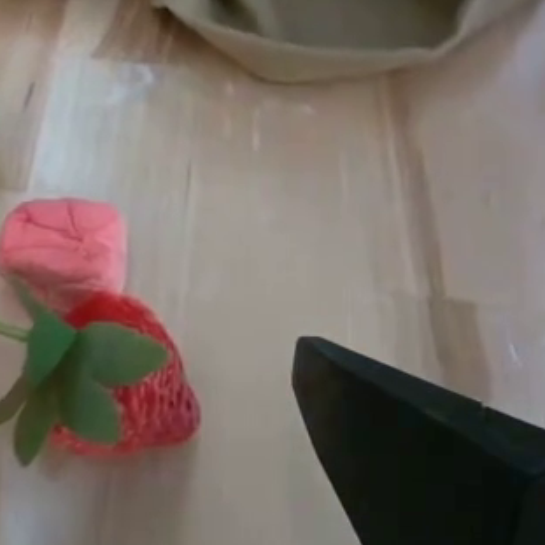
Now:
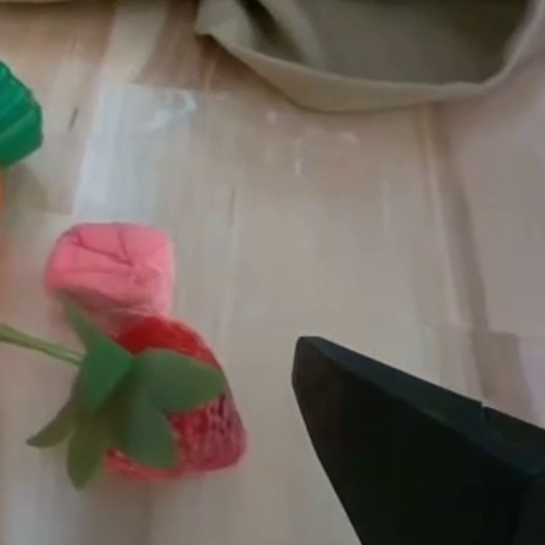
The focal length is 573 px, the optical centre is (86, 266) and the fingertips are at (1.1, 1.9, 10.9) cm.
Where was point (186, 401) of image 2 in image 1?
[129, 374]
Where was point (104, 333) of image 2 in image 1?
[50, 309]
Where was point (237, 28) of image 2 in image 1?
[194, 0]
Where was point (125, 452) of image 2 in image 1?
[70, 428]
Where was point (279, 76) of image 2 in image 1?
[236, 47]
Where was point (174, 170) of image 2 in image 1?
[130, 146]
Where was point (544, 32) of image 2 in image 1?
out of view
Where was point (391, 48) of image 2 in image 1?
[347, 16]
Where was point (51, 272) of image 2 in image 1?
[1, 250]
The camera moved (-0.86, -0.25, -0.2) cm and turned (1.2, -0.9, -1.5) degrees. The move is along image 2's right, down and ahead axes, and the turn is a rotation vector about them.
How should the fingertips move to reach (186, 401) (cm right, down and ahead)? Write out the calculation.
In image 1: (129, 374)
Lens distortion: small
With the camera's turn undone = (129, 374) rotated by (-1.2, 0.9, 1.5) degrees = (135, 388)
Parallax in x = 135 - 186 = -51 px
Pixels from centre = 135 - 86 = 49 px
Depth = (focal length · move right - pixels from centre · move ahead) / parallax = (573 · (-0.86) - 49 · (-0.2)) / (-51) = (-492.78 - (-9.8)) / (-51) = -482.98 / (-51) = 9.5 cm
Right of the camera = (x - centre x) · depth / focal length = (186 - 86) · 9.5 / 573 = 1.7 cm
Down from the camera = (y - centre y) · depth / focal length = (401 - 266) · 9.5 / 573 = 2.2 cm
Offset = (right, down, depth) - fingertips = (1.7, 2.2, 9.5) - (1.1, 1.9, 10.9) = (0.6, 0.3, -1.4) cm
Between the fingers? yes
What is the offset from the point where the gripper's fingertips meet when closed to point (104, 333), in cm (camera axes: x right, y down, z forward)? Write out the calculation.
In image 1: (50, 309)
Lens distortion: small
With the camera's turn undone = (50, 309) rotated by (-1.2, 0.9, 1.5) degrees = (58, 320)
Parallax in x = 58 - 104 = -46 px
Pixels from centre = 58 - 86 = -28 px
Depth = (focal length · move right - pixels from centre · move ahead) / parallax = (573 · (-0.86) - (-28) · (-0.2)) / (-46) = (-492.78 - 5.6) / (-46) = -498.38 / (-46) = 10.8 cm
Right of the camera = (x - centre x) · depth / focal length = (104 - 86) · 10.8 / 573 = 0.3 cm
Down from the camera = (y - centre y) · depth / focal length = (333 - 266) · 10.8 / 573 = 1.3 cm
Offset = (right, down, depth) - fingertips = (0.3, 1.3, 10.8) - (1.1, 1.9, 10.9) = (-0.8, -0.6, -0.1) cm
Between the fingers? yes
